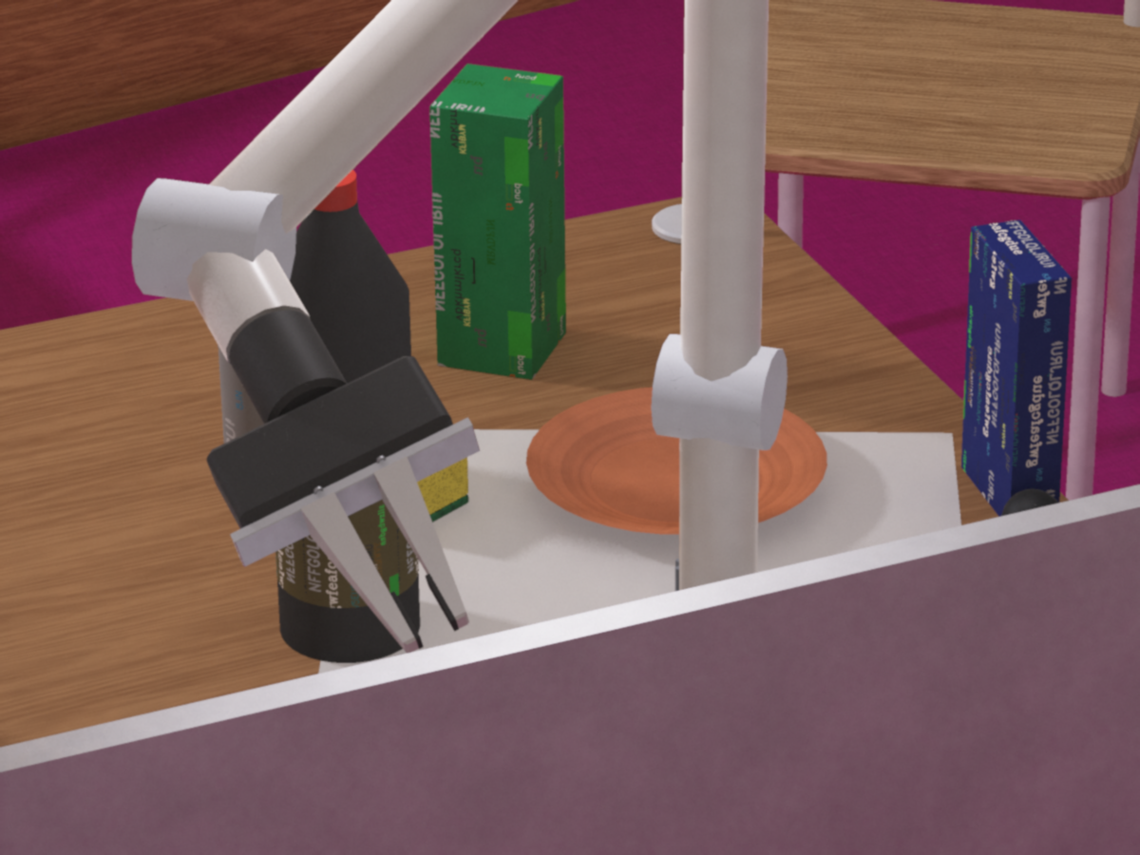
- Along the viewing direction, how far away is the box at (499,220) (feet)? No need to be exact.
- About 9 ft.
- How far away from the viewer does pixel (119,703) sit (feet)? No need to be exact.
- About 8 ft.
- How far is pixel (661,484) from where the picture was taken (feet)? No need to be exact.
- About 9 ft.
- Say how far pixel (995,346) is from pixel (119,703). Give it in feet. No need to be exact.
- About 2 ft.
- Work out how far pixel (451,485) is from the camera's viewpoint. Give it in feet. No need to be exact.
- About 9 ft.
